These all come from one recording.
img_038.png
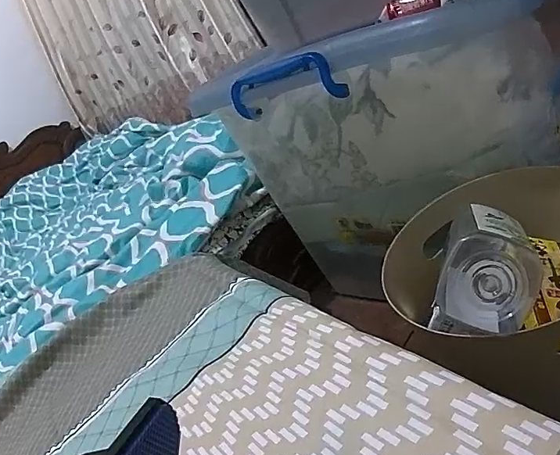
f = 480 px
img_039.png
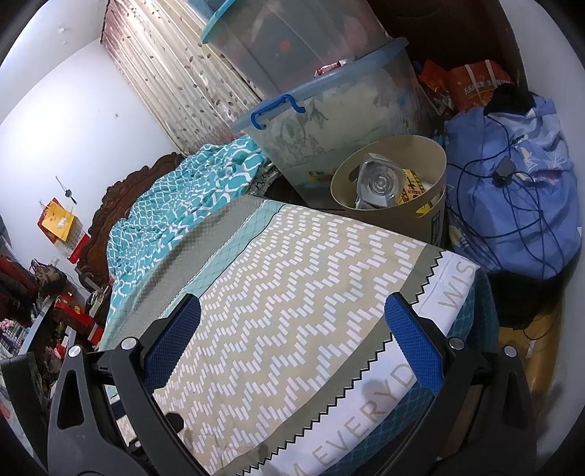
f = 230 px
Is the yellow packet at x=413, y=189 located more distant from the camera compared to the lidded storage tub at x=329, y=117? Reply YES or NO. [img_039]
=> NO
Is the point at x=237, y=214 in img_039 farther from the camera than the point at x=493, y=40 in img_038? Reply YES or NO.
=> YES
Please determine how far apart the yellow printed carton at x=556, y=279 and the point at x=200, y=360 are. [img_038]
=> 12.2 in
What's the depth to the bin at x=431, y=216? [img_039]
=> 12.0 in
